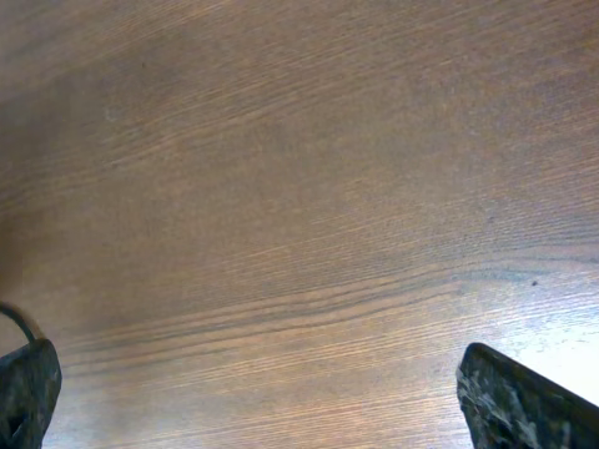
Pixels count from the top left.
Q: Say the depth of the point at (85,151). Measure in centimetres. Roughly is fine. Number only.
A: 35
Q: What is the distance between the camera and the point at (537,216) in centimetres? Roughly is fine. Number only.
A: 31
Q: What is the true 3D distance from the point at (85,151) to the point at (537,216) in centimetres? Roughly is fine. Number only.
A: 37
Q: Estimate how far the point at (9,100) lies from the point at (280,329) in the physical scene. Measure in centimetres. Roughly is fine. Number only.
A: 33
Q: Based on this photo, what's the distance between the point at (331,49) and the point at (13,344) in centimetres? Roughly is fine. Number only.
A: 40
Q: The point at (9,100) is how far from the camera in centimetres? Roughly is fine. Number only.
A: 35
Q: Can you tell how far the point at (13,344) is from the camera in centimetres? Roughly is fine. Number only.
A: 36
